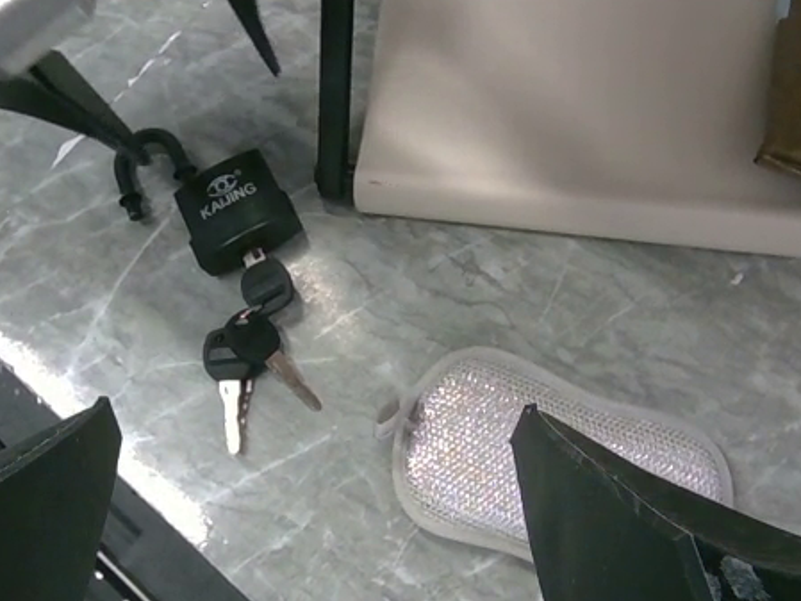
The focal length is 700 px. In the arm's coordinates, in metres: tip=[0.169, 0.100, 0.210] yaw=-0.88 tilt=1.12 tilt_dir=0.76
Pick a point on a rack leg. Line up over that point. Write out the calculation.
Rack leg: at (336, 61)
Going straight down, the gripper lands at: (385, 476)
Offset right in the picture ≈ -0.017 m
Offset up in the picture ≈ 0.192 m
Picture right, in the arm's axes = (cos(yaw), sin(yaw)) = (cos(-0.88), sin(-0.88)) = (0.637, -0.771)
Picture up, in the arm's axes = (-sin(yaw), cos(yaw)) = (0.771, 0.637)
Move = offset right * picture right + offset up * picture up = -0.017 * (0.637, -0.771) + 0.192 * (0.771, 0.637) = (0.137, 0.135) m
Target = tip + move = (0.169, 0.100) + (0.137, 0.135) = (0.306, 0.235) m
Length of the move = sqrt(0.137^2 + 0.135^2) = 0.192 m
Lined up before moving (within 0.02 m)? 0.192 >= 0.02, so no
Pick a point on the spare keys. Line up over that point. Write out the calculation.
Spare keys: at (239, 373)
Going straight down, the gripper lands at: (385, 476)
Offset right in the picture ≈ -0.074 m
Offset up in the picture ≈ 0.052 m
Picture right, in the arm's axes = (cos(yaw), sin(yaw)) = (cos(-0.88), sin(-0.88)) = (0.637, -0.771)
Picture up, in the arm's axes = (-sin(yaw), cos(yaw)) = (0.771, 0.637)
Move = offset right * picture right + offset up * picture up = -0.074 * (0.637, -0.771) + 0.052 * (0.771, 0.637) = (-0.007, 0.090) m
Target = tip + move = (0.169, 0.100) + (-0.007, 0.090) = (0.162, 0.190) m
Length of the move = sqrt((-0.007)^2 + 0.090^2) = 0.090 m
Lined up before moving (within 0.02 m)? 0.090 >= 0.02, so no
